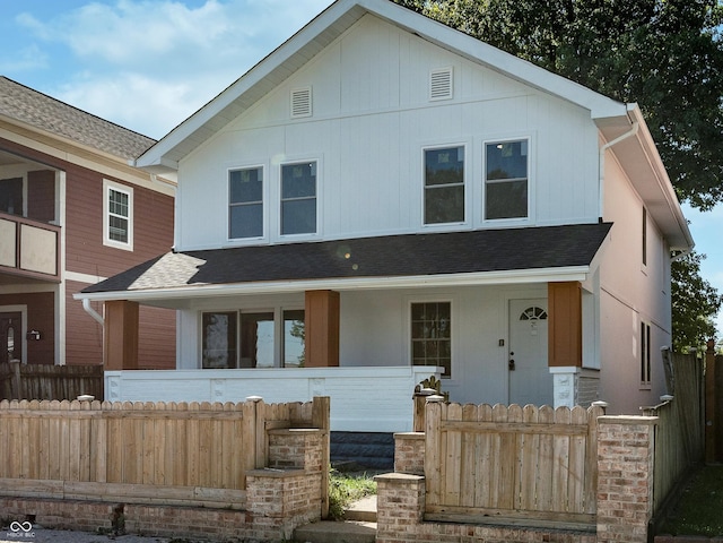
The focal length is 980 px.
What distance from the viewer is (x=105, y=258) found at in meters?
23.3

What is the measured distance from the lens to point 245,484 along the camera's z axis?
1012cm

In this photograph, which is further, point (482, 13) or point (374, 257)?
point (482, 13)

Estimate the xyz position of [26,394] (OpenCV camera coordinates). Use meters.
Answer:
(-6.47, 2.37, 18.88)

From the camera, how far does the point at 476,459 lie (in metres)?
9.33

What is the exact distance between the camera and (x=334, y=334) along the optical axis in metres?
16.2

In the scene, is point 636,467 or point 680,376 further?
point 680,376

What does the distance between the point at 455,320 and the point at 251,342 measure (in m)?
4.24

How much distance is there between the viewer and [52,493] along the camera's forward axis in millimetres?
11086

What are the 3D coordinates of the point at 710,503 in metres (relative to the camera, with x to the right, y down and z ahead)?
(4.11, 2.74, 11.53)

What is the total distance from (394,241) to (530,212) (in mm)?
2419

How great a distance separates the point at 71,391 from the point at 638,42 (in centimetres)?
1878

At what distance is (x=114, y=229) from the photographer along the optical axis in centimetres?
2378

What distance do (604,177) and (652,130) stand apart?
526 inches

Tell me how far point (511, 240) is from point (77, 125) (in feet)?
40.3

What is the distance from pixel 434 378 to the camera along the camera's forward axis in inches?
599

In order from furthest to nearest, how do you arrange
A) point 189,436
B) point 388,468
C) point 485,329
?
point 485,329
point 388,468
point 189,436

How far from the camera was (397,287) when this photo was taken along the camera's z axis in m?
16.0

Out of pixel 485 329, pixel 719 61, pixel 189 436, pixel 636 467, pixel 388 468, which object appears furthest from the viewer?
pixel 719 61

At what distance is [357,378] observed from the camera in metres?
15.7

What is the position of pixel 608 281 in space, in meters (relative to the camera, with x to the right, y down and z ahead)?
(4.41, 0.17, 17.45)

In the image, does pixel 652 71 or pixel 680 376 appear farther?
pixel 652 71

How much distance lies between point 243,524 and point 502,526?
2672 mm
